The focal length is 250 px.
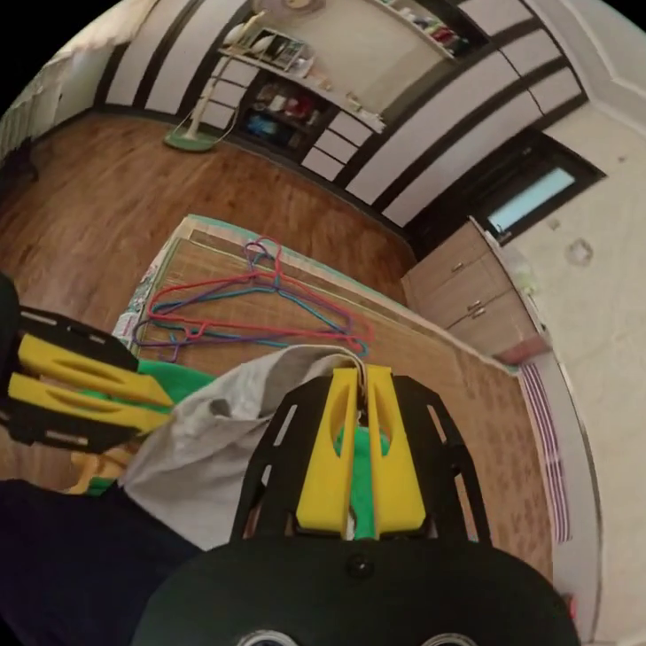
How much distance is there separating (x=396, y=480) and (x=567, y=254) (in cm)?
218.7

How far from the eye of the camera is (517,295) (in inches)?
48.43

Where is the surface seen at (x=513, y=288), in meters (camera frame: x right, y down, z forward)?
(1.167, -0.270, 1.266)

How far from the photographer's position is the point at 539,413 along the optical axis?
110.7cm

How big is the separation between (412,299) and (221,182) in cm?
173.5

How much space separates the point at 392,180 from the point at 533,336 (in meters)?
1.955

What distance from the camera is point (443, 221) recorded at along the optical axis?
238.3 cm

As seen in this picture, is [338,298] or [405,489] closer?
[405,489]

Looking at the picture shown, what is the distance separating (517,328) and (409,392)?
60.86 inches

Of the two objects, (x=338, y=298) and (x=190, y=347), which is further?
(x=338, y=298)

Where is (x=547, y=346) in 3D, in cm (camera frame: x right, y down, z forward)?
(140.6, 7.7, 115.8)

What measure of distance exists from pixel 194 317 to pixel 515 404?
5.095ft

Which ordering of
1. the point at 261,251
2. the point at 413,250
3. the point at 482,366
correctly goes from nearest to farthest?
the point at 261,251, the point at 482,366, the point at 413,250

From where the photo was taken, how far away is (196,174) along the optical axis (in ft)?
4.973

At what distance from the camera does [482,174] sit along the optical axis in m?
1.953

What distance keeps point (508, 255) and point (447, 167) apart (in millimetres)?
1085

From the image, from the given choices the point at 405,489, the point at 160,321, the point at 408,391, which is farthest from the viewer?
the point at 160,321

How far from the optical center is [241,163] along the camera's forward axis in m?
1.871

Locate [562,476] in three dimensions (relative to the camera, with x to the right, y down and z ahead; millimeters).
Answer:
(1433, 855, 828)

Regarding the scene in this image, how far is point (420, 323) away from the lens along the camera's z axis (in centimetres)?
86.0

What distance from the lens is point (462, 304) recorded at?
1.573 metres

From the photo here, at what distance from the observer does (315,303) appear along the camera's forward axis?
59.4 cm

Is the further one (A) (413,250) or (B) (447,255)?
(A) (413,250)
